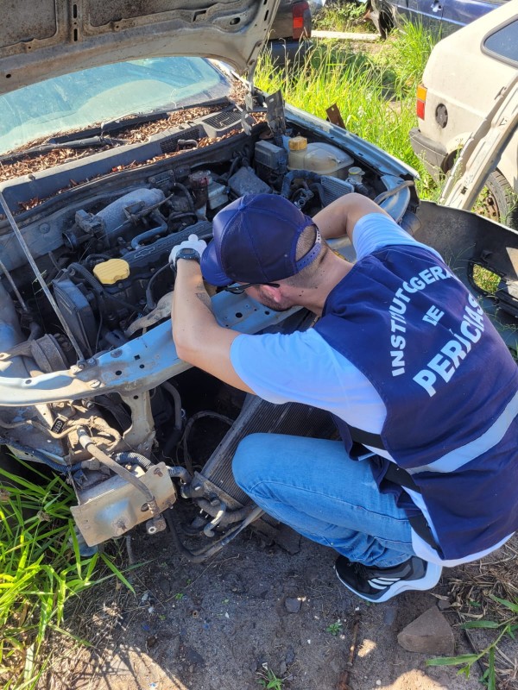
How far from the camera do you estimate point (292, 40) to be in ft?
19.2

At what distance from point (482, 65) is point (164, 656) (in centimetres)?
360

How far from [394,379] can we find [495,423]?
1.25 feet

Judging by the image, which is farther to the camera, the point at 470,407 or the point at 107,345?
the point at 107,345

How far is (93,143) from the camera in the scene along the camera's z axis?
2.74 meters

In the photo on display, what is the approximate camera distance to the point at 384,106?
501 centimetres

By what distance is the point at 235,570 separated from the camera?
224 centimetres

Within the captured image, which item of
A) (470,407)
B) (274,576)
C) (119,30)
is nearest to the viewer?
(470,407)

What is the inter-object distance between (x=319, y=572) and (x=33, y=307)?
1.58 metres

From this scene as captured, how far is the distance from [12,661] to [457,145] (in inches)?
142

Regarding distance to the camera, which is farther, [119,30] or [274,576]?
[274,576]

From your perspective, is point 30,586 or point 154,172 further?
point 154,172

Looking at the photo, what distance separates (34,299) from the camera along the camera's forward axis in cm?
233

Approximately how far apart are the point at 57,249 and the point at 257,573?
5.06 feet

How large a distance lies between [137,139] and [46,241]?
31.8 inches

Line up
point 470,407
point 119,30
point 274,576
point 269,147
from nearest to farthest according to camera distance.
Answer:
point 470,407, point 119,30, point 274,576, point 269,147

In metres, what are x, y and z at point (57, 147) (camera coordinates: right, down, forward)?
(-0.95, -0.93, 2.66)

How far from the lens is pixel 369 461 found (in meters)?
1.89

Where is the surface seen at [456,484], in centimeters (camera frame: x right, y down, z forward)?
(56, 40, 161)

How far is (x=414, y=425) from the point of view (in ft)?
4.94

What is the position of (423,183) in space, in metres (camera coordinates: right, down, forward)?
(1.20, -1.18, 4.12)

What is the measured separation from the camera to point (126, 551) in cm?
226

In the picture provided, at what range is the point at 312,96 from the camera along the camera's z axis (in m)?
4.89
